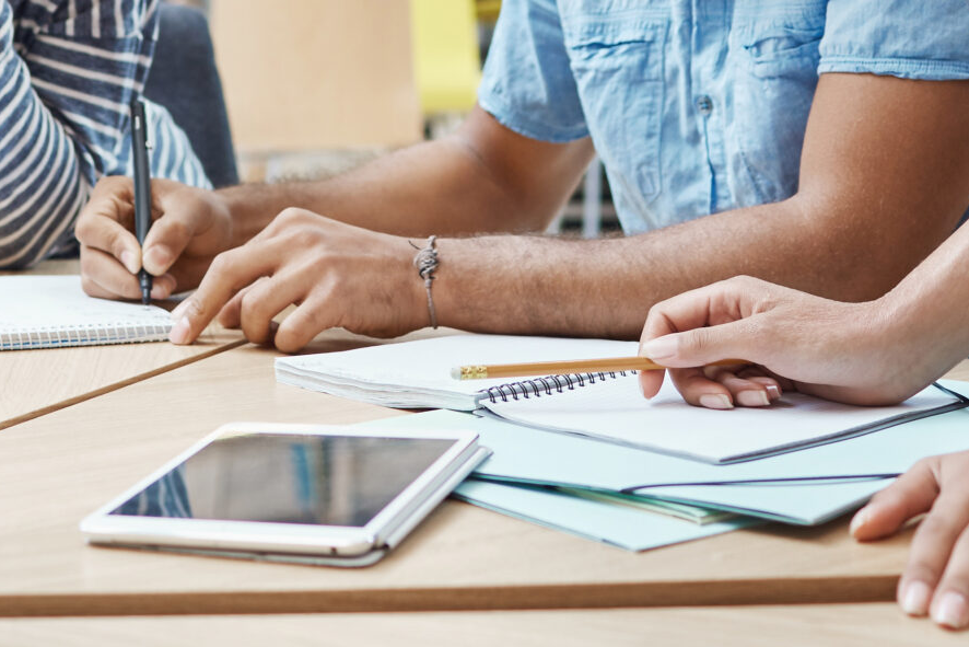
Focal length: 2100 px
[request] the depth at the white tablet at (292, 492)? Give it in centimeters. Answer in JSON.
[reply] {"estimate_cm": 84.0}
